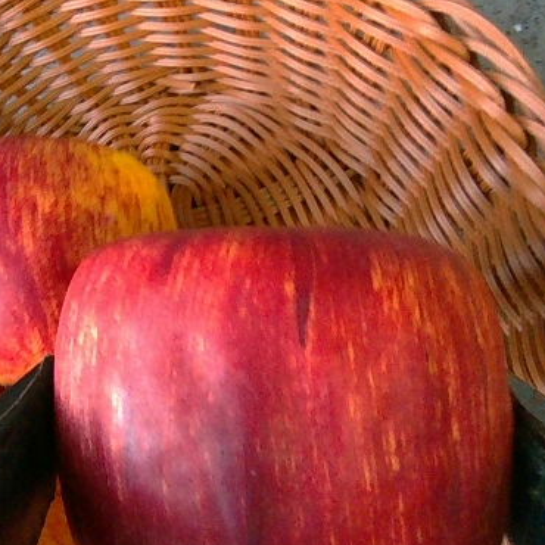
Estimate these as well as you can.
> How big is the sideways gap from the hand to the wicker basket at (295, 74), and which way?
Right: 0.8 inches.
> For the gripper to line up with the wicker basket, what vertical move in the end effector's frame is needed?
Up: 0.8 inches.
> What's the remaining forward stroke to the wicker basket?
5.1 inches.
